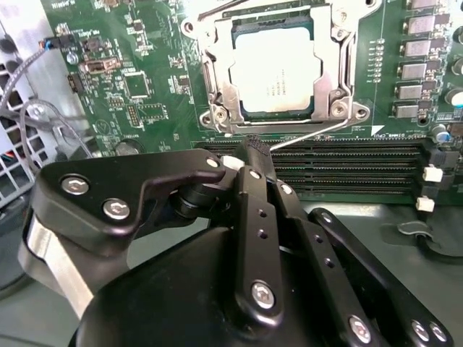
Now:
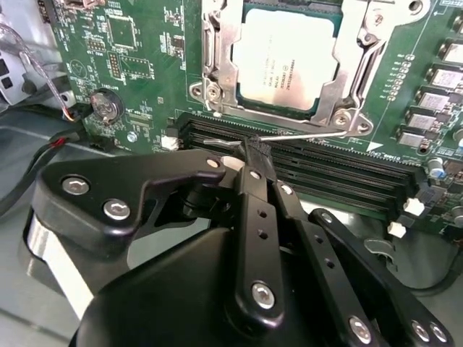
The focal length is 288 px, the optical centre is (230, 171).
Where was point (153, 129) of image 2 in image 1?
hidden
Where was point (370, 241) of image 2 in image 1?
[403, 224]
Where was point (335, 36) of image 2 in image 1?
[312, 39]
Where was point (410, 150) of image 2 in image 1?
[411, 123]
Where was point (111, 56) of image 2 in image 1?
[129, 108]
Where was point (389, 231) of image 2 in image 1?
[418, 208]
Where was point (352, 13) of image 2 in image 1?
[320, 17]
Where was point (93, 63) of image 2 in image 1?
[115, 119]
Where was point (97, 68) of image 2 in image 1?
[118, 122]
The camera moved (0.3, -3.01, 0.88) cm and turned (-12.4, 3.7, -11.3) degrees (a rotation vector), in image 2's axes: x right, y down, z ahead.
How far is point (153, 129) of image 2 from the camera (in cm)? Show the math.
Match in image 1: hidden, so can't triangulate
Depth ≈ 19.8 cm
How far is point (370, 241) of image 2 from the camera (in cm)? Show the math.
Match in image 1: (403, 224)
Lens distortion: small
Corrected for the turn = (403, 224) rotated by (12.4, -3.7, 11.3) degrees = (368, 190)
Disparity in y = 190 - 241 = -51 px
Pixels from centre = 190 - 171 = 19 px
Depth = (focal length · move down - pixels from centre · move ahead) / disparity = (288 · (-3.01) - 19 · 0.88) / (-51) = (-866.88 - 16.72) / (-51) = -883.6 / (-51) = 17.3 cm
